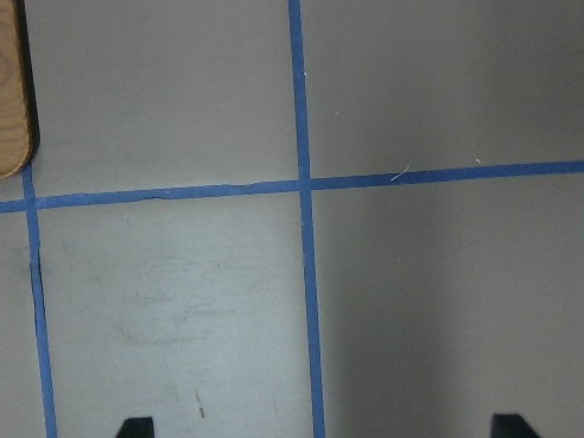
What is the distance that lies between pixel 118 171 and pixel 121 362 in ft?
0.55

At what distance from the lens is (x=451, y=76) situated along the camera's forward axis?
45.7 cm

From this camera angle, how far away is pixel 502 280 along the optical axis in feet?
1.53

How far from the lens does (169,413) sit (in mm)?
483

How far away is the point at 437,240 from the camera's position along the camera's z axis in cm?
46.6

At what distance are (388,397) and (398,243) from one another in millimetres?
134

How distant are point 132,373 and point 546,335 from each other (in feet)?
1.18

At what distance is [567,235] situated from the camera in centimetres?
46.2

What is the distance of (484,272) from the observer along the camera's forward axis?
18.34 inches

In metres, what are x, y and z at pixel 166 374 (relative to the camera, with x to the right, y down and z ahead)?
(-0.111, 0.138, 0.481)

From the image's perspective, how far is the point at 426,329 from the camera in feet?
1.54

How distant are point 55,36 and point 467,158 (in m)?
0.36

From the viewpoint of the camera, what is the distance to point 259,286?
473 millimetres

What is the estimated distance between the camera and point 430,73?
0.46m

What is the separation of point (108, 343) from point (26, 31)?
0.28 metres

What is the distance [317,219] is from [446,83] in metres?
0.15

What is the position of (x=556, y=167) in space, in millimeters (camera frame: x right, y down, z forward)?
(218, -42, 459)

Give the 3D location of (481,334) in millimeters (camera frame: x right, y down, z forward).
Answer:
(161, 98, 469)
